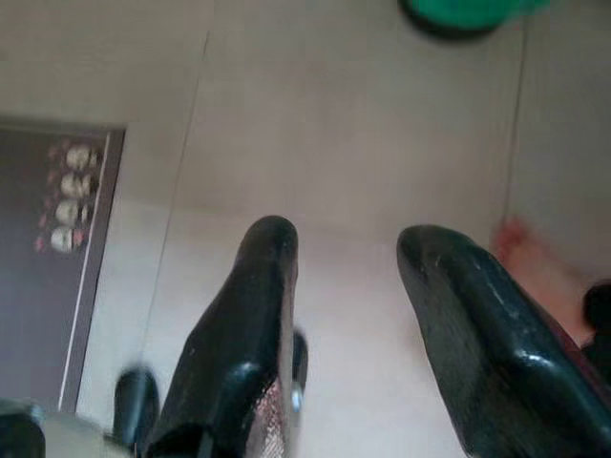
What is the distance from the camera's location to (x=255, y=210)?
659mm

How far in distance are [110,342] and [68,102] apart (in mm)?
465

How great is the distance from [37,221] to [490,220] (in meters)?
0.791

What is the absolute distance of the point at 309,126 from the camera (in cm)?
66.8

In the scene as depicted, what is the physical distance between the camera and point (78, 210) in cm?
68.1

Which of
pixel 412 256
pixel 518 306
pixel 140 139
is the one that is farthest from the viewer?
pixel 140 139

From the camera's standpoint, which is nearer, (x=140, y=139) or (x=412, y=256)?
(x=412, y=256)

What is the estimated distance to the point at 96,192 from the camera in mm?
681

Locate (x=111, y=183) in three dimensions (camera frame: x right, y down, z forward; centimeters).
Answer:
(-35.1, -7.2, 68.2)

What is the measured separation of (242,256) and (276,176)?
0.591m

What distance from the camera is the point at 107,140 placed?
0.697m

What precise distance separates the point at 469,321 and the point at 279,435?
0.037 meters

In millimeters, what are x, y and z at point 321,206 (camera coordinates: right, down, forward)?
(24, -30, 650)

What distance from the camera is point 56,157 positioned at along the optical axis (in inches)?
27.69

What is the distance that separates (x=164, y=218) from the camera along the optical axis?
671mm

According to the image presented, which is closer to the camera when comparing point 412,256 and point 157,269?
point 412,256

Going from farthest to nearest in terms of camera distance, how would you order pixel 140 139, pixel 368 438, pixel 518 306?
pixel 140 139 > pixel 368 438 > pixel 518 306

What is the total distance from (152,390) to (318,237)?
38.1cm

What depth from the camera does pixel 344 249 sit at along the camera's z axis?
2.089ft

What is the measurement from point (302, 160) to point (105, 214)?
1.187 feet

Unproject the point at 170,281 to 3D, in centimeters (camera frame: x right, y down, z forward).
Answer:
(-23.6, 9.8, 65.9)

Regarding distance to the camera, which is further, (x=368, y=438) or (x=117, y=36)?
(x=117, y=36)

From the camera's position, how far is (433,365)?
8.3 centimetres
